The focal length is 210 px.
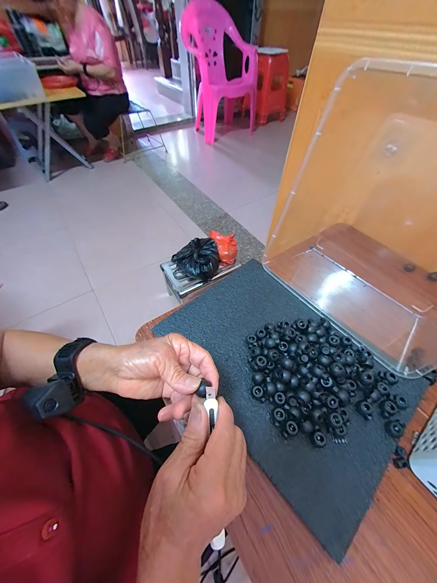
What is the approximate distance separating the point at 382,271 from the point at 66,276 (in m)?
1.657

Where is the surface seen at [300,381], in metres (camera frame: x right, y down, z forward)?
(0.110, 0.120, 0.287)

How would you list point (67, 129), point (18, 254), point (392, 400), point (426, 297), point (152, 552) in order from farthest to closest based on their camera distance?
point (67, 129), point (18, 254), point (426, 297), point (392, 400), point (152, 552)

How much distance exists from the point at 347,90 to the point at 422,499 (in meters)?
0.670

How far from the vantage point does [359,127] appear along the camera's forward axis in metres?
0.471

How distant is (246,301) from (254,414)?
0.587 feet

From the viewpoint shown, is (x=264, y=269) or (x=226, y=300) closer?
(x=226, y=300)

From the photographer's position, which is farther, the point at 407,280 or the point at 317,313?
the point at 407,280

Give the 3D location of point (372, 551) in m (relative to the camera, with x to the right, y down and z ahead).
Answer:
(0.158, 0.266, 0.219)

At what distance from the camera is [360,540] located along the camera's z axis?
0.223 meters

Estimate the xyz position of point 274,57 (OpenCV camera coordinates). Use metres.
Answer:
(0.520, -2.177, 1.993)

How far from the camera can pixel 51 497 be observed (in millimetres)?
201

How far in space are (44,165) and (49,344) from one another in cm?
229.5

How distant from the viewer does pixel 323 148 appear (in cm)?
52.7

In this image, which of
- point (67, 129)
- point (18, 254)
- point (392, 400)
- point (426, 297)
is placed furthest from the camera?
point (67, 129)

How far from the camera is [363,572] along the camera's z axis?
0.211 metres

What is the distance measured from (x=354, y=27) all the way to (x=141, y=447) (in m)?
0.799

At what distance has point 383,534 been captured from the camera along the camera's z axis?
226 millimetres

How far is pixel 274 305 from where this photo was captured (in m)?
0.388

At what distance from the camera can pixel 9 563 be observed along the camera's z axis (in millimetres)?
167

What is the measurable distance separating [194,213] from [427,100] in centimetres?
124.6

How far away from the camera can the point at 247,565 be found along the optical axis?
0.215 m

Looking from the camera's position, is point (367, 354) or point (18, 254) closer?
point (367, 354)
